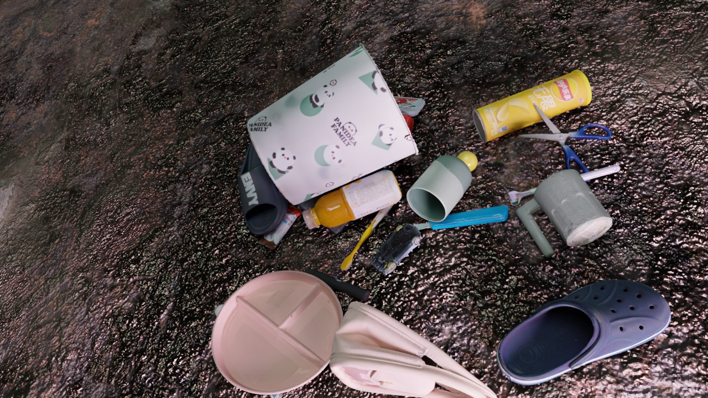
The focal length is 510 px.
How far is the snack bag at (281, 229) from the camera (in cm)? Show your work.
Opposite edges: (298, 208), (265, 245)
Real size parallel to the image plane ≈ 10.0 cm
Size in the image = sqrt((298 - 265)^2 + (245 - 208)^2) = 50 px
Depth = focal length * real size / size in the image = 510 * 10.0 / 50 = 102.0 cm
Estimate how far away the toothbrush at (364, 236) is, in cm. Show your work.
Opposite edges: (386, 207), (341, 270)
Real size parallel to the image plane ≈ 14.6 cm
Size in the image = sqrt((386 - 341)^2 + (270 - 207)^2) = 77 px
Depth = focal length * real size / size in the image = 510 * 14.6 / 77 = 96.7 cm
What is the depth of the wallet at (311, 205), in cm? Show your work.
Opposite edges: (306, 200), (339, 232)
Real size parallel to the image plane ≈ 9.3 cm
Size in the image = sqrt((339 - 306)^2 + (232 - 200)^2) = 46 px
Depth = focal length * real size / size in the image = 510 * 9.3 / 46 = 103.1 cm
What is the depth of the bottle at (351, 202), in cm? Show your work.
Opposite edges: (304, 221), (398, 184)
Real size parallel to the image plane ≈ 19.0 cm
Size in the image = sqrt((398 - 304)^2 + (221 - 184)^2) = 101 px
Depth = focal length * real size / size in the image = 510 * 19.0 / 101 = 95.9 cm
